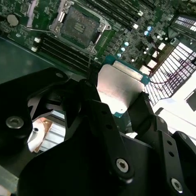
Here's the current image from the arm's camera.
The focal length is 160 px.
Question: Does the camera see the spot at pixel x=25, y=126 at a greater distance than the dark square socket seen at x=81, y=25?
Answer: no

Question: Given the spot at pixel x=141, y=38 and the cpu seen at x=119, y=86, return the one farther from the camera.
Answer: the spot at pixel x=141, y=38

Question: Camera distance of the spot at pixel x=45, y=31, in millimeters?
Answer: 314 mm

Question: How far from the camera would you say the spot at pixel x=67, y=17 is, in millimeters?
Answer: 296 mm

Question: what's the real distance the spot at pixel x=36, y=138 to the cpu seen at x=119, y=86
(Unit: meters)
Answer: 0.38 m

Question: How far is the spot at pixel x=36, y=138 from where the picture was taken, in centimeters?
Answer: 45 cm

